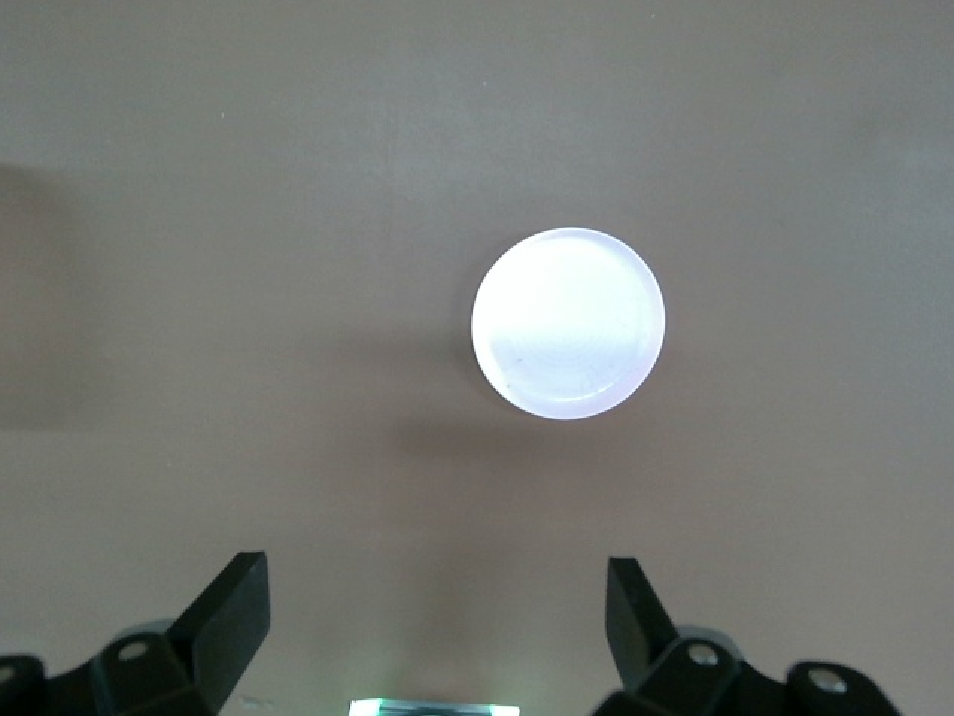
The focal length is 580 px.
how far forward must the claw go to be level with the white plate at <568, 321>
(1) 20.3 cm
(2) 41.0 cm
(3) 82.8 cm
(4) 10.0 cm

2

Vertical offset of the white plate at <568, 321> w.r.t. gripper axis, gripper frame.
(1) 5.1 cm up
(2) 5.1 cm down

1

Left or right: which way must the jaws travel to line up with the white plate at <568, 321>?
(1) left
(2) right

2

